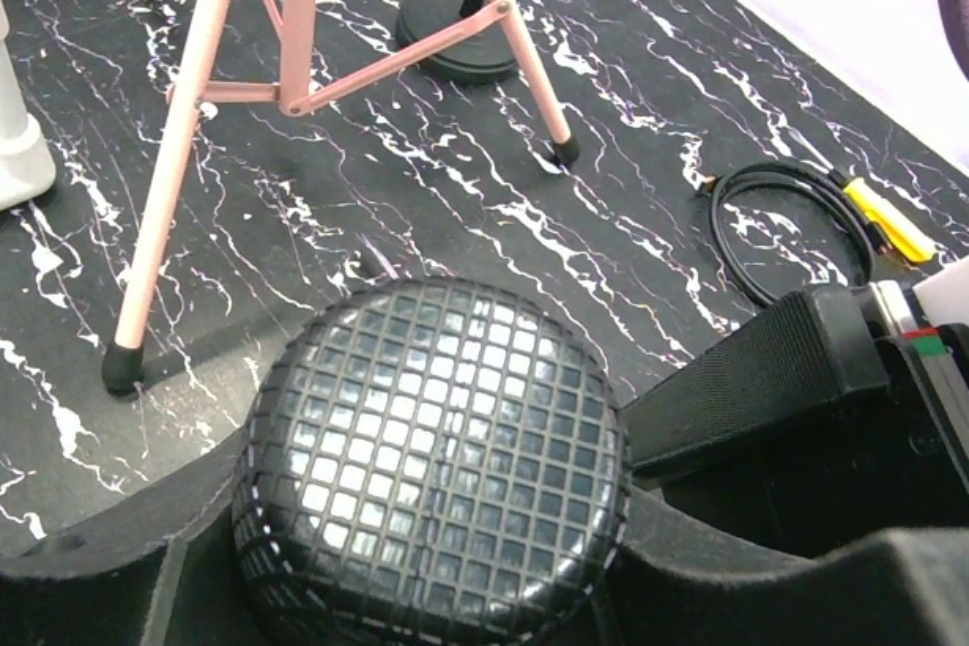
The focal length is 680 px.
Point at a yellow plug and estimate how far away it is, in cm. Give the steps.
Position in the image: (914, 245)
Edges: (846, 185), (931, 259)
Size in the image = √((931 − 846)² + (259 − 185)²) = 113 px
Actual size ≈ 8.5 cm
Depth = focal length × actual size / size in the image = 680 × 8.5 / 113 = 51.2 cm
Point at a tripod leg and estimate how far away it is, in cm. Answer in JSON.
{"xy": [122, 367], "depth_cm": 35.8}
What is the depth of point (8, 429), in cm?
34.9
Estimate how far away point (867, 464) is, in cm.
12.8
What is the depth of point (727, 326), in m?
0.471
